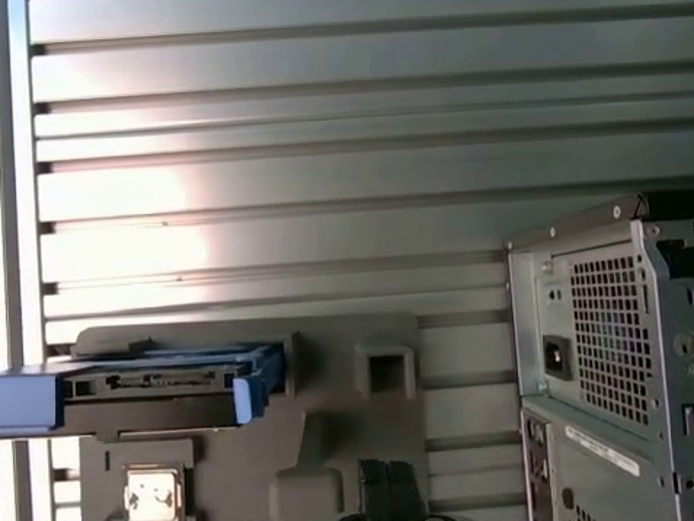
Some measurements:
- does pixel 691,319 sit further than 100 mm away from the lens
Answer yes or no.
- Yes
- Kindly provide the distance between pixel 333,498 and pixel 691,319. Answer in millimeters. Answer in a sentence.
- They're about 150 mm apart.
- In this picture, how far from the camera is pixel 333,498 in millimeters? Answer in a sentence.
- I'd estimate 225 mm.
